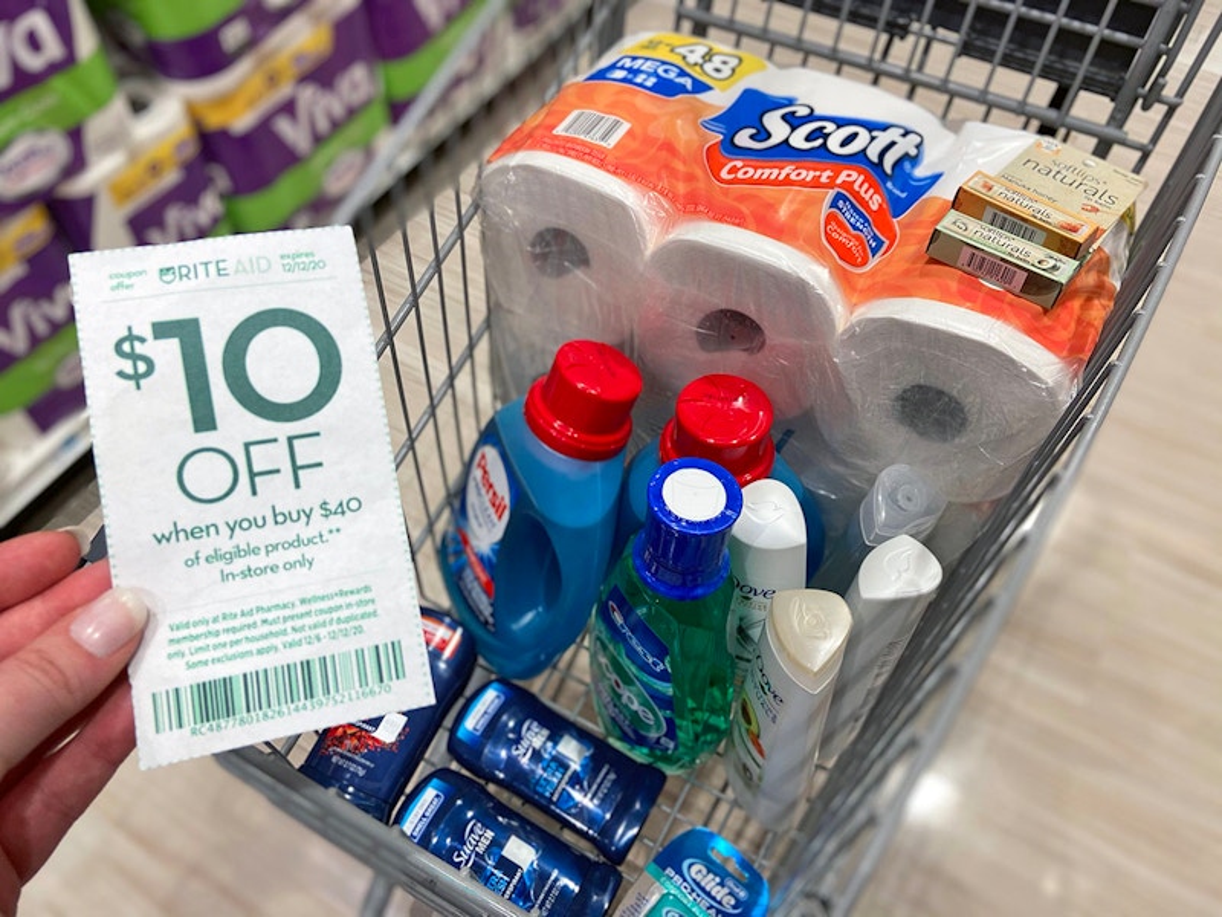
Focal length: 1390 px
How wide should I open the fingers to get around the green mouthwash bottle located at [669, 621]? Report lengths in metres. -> About 0.083 m
